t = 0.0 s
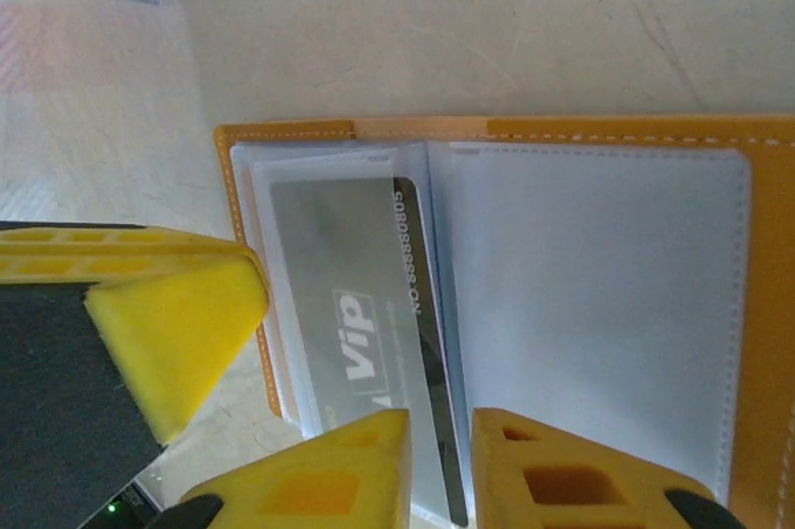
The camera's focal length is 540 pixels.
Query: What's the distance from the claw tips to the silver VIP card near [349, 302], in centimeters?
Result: My estimate: 5.4 cm.
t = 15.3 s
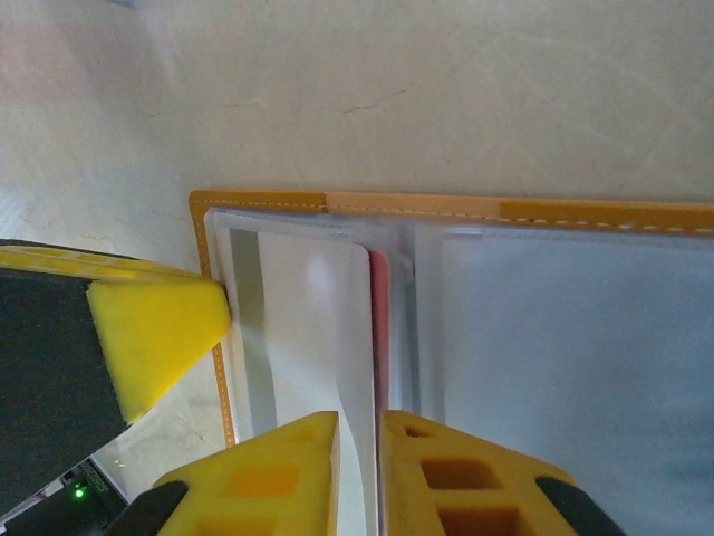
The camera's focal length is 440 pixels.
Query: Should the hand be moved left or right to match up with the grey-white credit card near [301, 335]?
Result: I'm going with left.
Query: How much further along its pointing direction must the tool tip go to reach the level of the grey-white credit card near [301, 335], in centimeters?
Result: 3.5 cm along the approach axis.
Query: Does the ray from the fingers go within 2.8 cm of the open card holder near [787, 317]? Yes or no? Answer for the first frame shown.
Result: No
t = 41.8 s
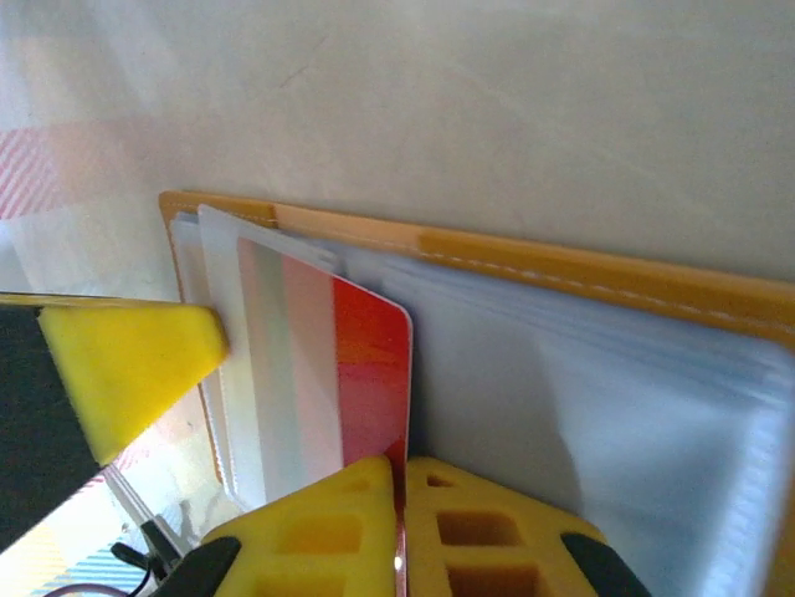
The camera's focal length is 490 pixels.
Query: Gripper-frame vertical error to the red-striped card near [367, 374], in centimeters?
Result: Jog 1.8 cm up.
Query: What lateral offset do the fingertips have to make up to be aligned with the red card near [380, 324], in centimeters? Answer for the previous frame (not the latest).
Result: I'd say 0.5 cm to the right.
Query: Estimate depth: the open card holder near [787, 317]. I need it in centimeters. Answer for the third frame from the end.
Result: It's roughly 8.2 cm from the lens.
